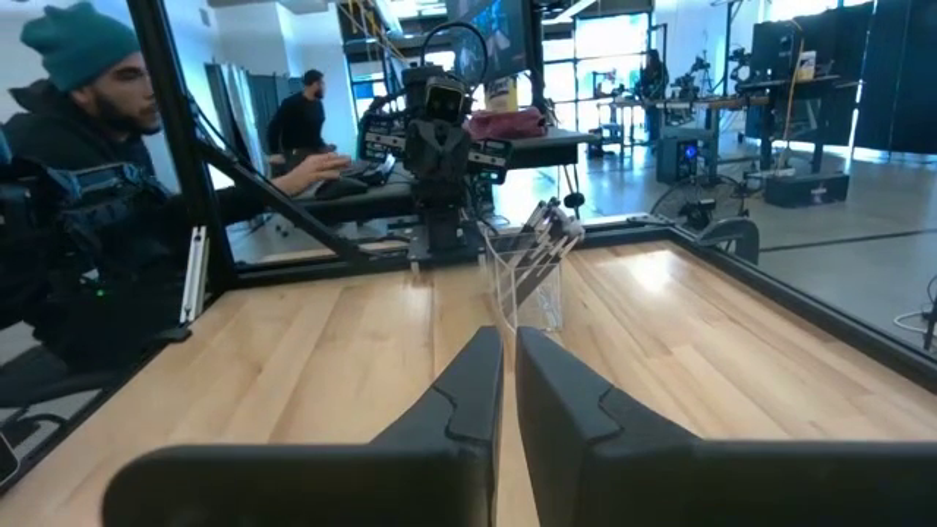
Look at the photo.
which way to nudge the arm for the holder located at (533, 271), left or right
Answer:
right
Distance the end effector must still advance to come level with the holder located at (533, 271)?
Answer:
38.4 centimetres
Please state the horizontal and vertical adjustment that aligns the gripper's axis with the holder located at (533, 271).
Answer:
6.4 centimetres right, 13.0 centimetres down
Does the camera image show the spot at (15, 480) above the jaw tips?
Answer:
no
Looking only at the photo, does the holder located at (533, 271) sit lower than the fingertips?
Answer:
no
